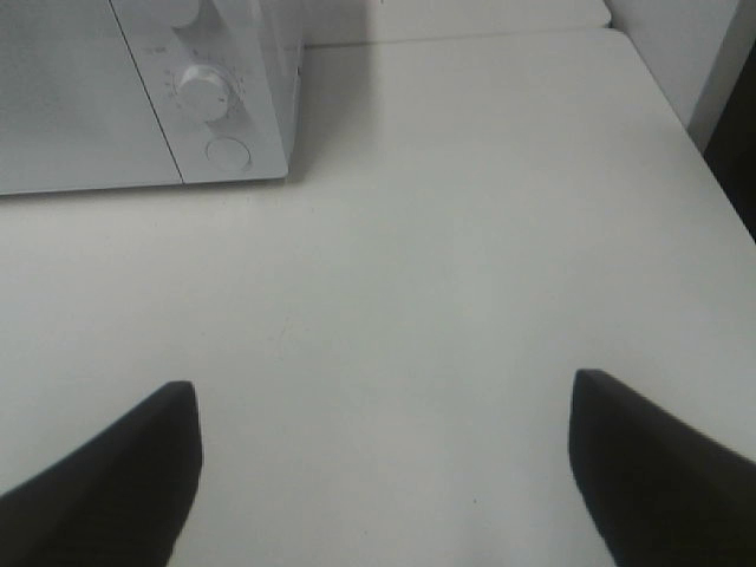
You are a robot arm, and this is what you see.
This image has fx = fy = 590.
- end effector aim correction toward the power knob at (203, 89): left by 4.7 in, up by 1.4 in
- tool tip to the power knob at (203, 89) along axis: 13.7 in
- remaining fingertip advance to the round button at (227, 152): 15.7 in
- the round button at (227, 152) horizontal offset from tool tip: left by 4.7 in
